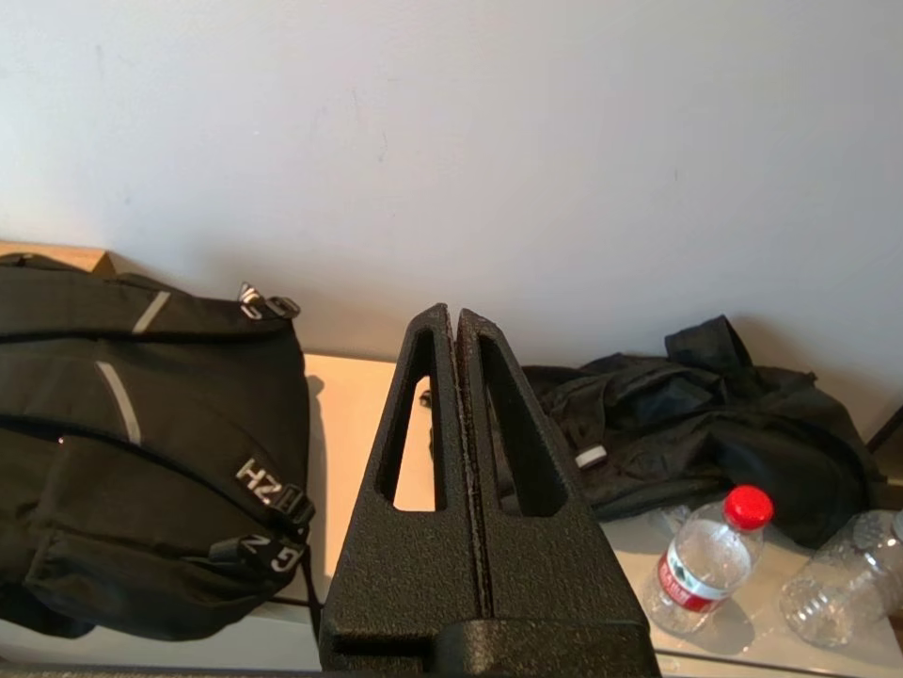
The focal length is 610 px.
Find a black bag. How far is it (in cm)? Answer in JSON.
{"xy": [53, 443], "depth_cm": 47.3}
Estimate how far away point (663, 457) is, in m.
0.597
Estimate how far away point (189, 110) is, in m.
0.613
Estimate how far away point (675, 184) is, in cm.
59.6
